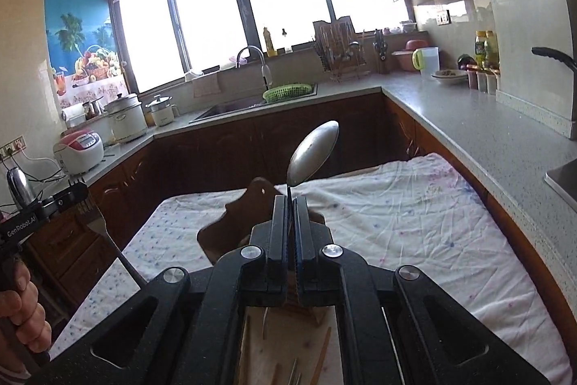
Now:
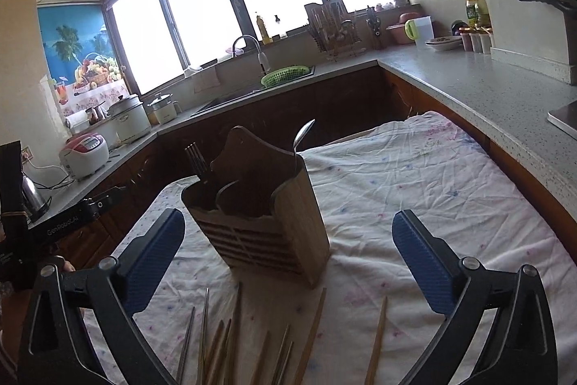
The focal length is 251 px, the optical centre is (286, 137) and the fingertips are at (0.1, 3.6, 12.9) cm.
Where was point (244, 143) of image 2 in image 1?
[264, 193]
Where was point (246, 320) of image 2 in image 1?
[255, 352]
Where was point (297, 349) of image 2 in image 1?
[305, 380]
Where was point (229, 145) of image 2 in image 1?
[250, 194]
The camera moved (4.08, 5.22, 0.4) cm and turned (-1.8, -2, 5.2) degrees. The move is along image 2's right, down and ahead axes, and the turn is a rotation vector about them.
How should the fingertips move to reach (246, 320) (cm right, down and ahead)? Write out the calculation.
In image 1: (255, 352)
Lens distortion: too large to triangulate
Depth by eye ≈ 23.3 cm
Right of the camera ≈ -4.7 cm
Down from the camera ≈ 21.4 cm
Offset = (right, down, depth) - fingertips = (-4.7, 21.4, 23.3) - (0.1, 3.6, 12.9) = (-4.8, 17.8, 10.4) cm
Is that point where the fingertips would close? no
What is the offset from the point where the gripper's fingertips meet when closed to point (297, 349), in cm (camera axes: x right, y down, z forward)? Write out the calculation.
In image 1: (305, 380)
Lens distortion: too large to triangulate
Depth by eye ≈ 18.2 cm
Right of the camera ≈ 1.1 cm
Down from the camera ≈ 21.1 cm
Offset = (right, down, depth) - fingertips = (1.1, 21.1, 18.2) - (0.1, 3.6, 12.9) = (1.0, 17.5, 5.3) cm
Is that point where the fingertips would close? no
